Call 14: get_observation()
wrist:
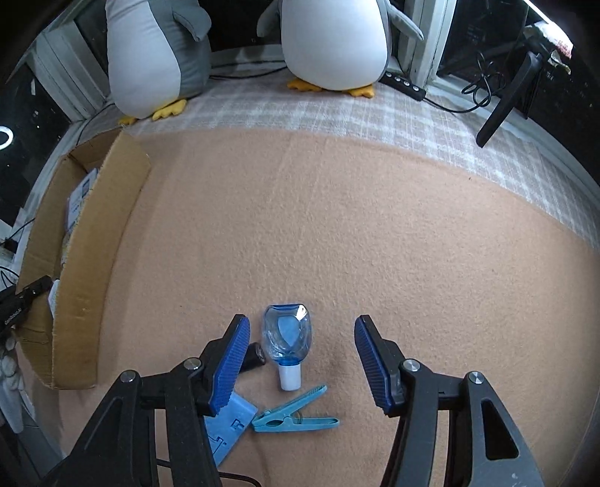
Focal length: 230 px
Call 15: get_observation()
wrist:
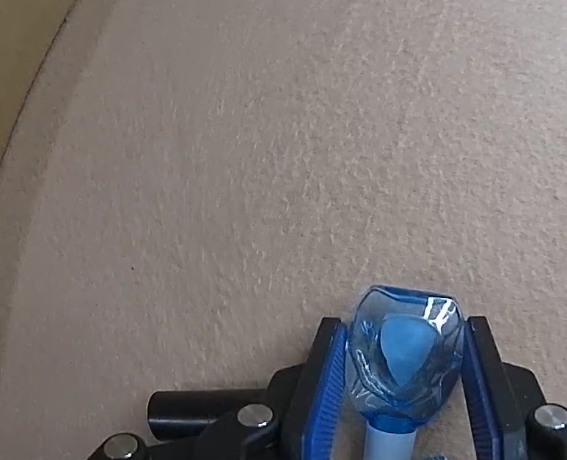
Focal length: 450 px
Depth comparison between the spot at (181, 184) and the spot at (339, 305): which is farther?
the spot at (181, 184)
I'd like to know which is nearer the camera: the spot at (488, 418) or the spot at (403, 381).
the spot at (488, 418)
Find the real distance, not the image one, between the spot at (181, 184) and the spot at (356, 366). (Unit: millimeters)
about 89 mm
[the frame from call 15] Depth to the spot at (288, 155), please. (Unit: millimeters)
about 152 mm
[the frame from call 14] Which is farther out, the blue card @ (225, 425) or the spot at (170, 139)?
the spot at (170, 139)
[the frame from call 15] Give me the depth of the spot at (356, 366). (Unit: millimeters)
about 114 mm
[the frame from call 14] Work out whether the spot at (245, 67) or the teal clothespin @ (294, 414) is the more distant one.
the spot at (245, 67)
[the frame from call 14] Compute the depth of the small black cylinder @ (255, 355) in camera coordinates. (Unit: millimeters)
about 135 mm
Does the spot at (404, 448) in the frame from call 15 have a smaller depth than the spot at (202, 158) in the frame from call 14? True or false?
true
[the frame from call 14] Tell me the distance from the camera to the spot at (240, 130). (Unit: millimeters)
about 212 mm
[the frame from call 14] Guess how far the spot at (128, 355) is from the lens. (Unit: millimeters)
about 151 mm
